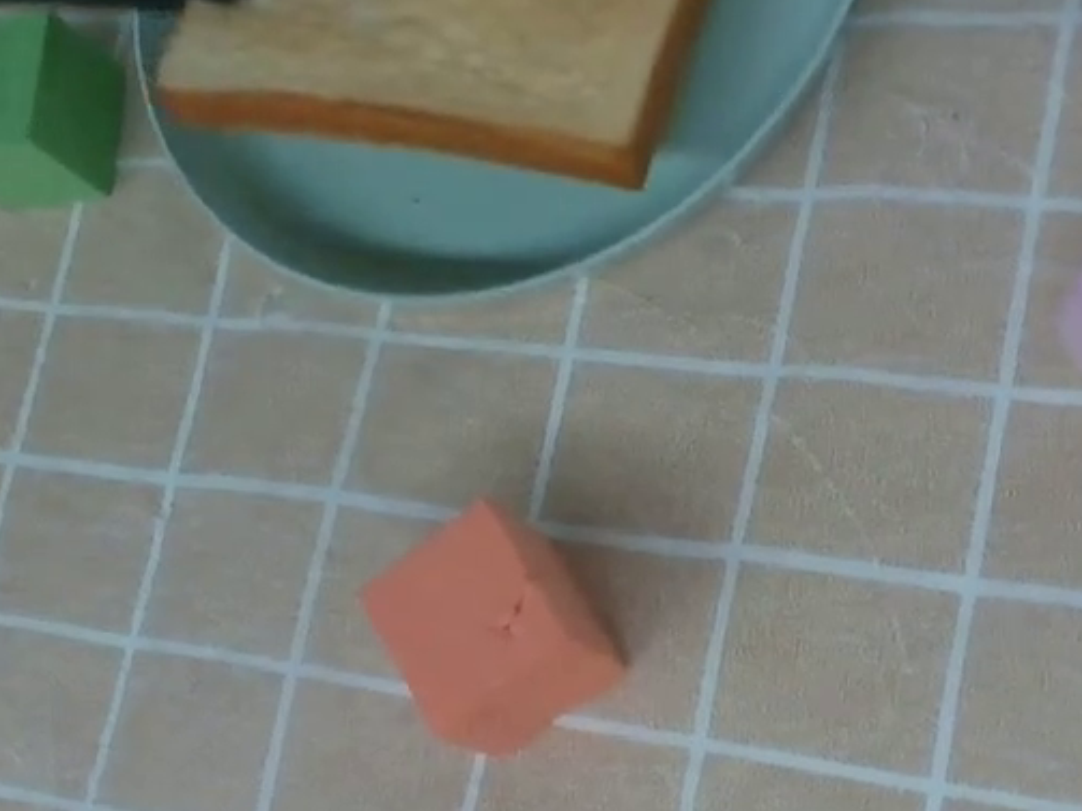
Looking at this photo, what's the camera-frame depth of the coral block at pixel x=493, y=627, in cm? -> 38.5 cm
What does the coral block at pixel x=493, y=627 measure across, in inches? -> 1.6 in
